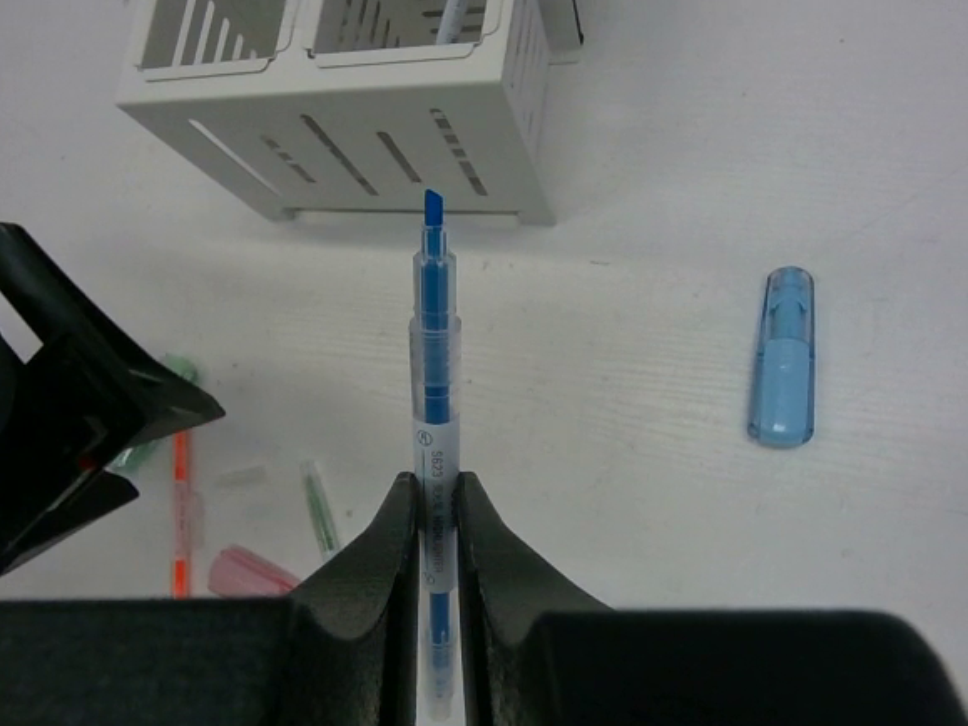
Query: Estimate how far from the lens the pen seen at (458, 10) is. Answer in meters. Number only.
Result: 0.291
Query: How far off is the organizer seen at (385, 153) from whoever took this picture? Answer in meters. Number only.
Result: 0.309
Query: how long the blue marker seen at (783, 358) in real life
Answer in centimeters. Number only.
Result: 8.7
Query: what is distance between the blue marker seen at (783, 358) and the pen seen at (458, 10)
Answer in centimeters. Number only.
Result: 21.6
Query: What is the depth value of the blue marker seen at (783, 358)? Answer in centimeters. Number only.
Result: 30.3
